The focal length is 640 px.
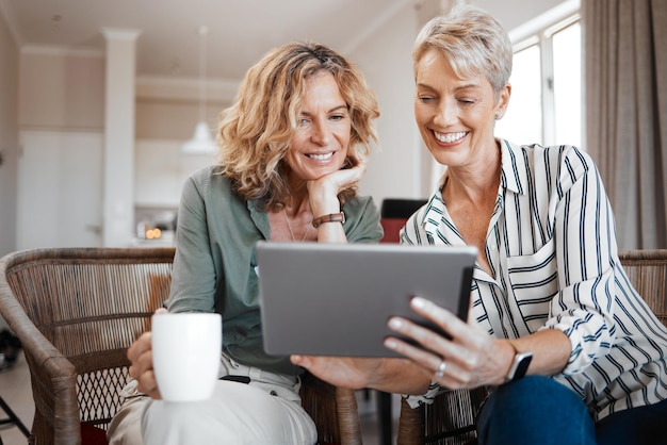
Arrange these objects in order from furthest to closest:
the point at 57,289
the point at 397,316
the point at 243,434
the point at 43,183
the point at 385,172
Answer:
the point at 43,183, the point at 385,172, the point at 57,289, the point at 243,434, the point at 397,316

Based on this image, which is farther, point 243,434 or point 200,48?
point 200,48

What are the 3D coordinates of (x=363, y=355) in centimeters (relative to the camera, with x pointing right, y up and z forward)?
(4, -17, 81)

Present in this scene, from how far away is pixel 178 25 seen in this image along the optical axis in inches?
244

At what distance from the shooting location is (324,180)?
1.42 m

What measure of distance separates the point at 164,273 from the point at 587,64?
99.1 inches

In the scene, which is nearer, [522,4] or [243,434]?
[243,434]

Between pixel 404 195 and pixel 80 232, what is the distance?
13.1 feet

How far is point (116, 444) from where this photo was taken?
107 centimetres

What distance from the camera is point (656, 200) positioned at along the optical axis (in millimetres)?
2832

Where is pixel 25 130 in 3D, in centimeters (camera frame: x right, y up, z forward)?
(-343, 103, 713)

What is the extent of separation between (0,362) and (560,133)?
12.7 ft

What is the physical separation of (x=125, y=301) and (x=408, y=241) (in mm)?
638

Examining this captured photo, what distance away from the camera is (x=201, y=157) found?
8.45 metres

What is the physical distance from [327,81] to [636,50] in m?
2.03

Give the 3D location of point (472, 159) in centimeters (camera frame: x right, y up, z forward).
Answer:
(28, 13, 128)

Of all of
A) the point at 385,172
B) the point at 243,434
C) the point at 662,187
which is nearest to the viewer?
the point at 243,434

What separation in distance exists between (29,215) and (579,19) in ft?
20.0

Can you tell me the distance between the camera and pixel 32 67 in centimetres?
703

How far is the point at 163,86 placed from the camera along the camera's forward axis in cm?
832

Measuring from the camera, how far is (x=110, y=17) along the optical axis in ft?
19.6

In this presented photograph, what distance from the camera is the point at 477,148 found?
127 cm

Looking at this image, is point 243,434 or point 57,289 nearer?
point 243,434
